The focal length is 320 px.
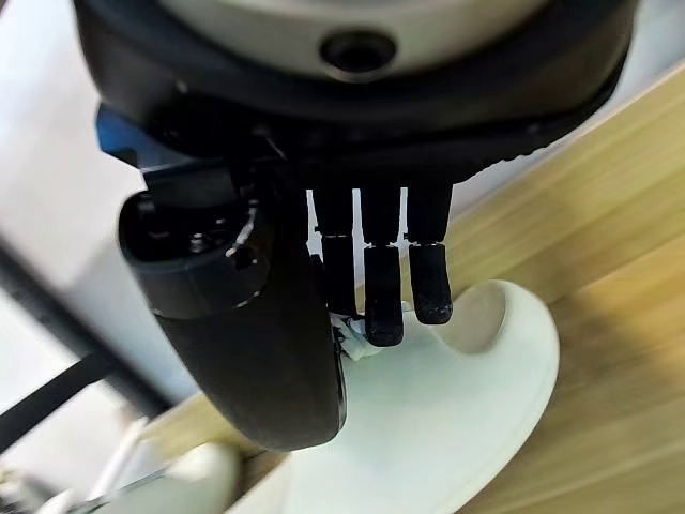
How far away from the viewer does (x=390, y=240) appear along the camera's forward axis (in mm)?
133

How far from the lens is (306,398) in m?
0.078

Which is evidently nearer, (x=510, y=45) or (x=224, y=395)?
(x=510, y=45)

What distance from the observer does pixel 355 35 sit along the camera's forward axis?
4.1 cm

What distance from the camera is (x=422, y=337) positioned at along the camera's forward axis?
13.2 centimetres

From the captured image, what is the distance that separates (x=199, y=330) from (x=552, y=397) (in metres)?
0.157

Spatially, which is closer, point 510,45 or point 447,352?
point 510,45

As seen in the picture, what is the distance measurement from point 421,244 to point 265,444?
0.090 meters

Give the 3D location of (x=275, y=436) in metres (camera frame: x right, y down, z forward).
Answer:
(-0.017, 0.045, 0.084)

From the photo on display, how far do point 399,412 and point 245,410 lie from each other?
5.8cm

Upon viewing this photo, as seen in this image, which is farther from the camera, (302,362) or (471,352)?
(471,352)

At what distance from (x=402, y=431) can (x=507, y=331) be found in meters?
0.063

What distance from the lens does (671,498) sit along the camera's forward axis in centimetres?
9.6

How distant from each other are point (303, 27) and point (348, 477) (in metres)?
0.123

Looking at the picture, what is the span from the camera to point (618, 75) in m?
0.057

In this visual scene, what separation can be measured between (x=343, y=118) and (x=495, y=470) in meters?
0.108

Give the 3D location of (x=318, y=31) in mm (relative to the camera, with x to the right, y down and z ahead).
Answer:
(-3, -28, 40)

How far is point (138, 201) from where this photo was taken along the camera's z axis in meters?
0.060

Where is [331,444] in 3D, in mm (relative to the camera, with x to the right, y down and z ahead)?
(-4, 65, 117)

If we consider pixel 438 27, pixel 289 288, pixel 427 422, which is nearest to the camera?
pixel 438 27

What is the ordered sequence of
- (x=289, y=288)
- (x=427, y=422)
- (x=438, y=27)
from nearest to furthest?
(x=438, y=27)
(x=289, y=288)
(x=427, y=422)

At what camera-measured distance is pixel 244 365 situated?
0.068 metres

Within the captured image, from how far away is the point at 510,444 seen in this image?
4.01 inches
